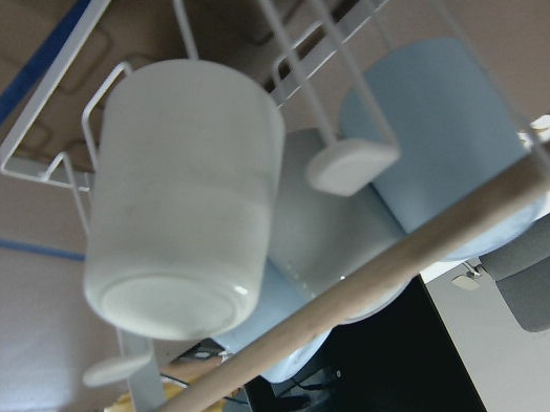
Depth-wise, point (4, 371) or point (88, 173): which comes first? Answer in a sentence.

Between point (4, 371) and point (88, 173), the lens is nearest to point (88, 173).

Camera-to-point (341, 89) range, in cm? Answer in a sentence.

The distance from the camera to point (341, 89) is 34.8 centimeters.

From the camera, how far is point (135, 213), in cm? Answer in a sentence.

The scene depth at point (135, 213) is 15.1 centimeters.

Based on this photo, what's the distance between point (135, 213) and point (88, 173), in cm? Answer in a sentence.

A string stretched from point (135, 213) to point (88, 173) would measure 19.8 centimeters.

